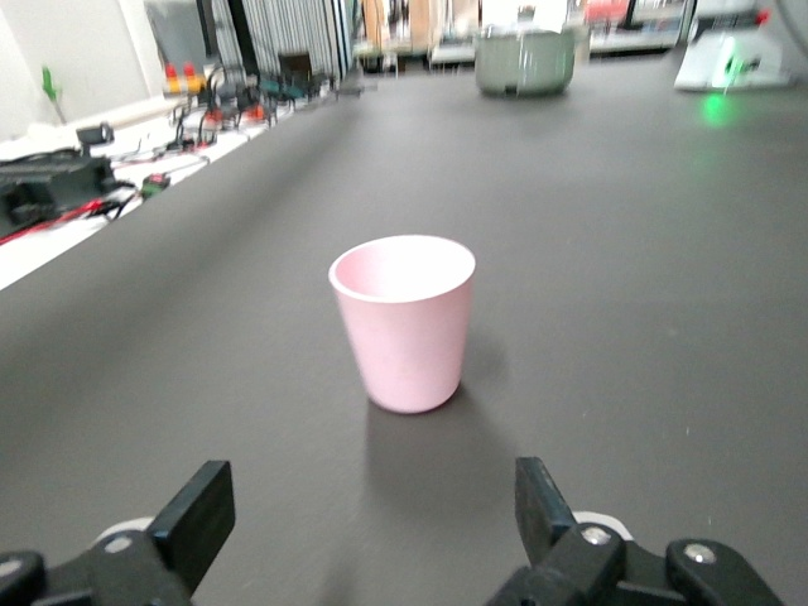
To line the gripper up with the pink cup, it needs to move 6 millimetres right.
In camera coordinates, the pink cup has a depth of 295 millimetres.
